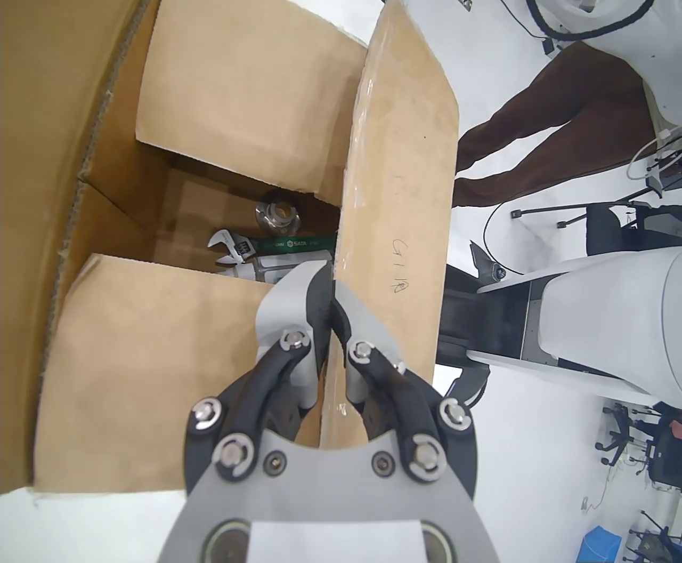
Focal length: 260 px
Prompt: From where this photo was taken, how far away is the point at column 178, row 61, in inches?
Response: 5.8 in

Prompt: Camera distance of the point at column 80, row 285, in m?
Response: 0.129 m

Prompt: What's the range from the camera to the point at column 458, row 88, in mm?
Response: 1333 mm

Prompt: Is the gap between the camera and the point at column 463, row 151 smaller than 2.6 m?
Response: yes

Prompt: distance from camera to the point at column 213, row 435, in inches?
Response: 2.5 in

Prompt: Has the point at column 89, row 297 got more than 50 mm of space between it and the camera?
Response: yes

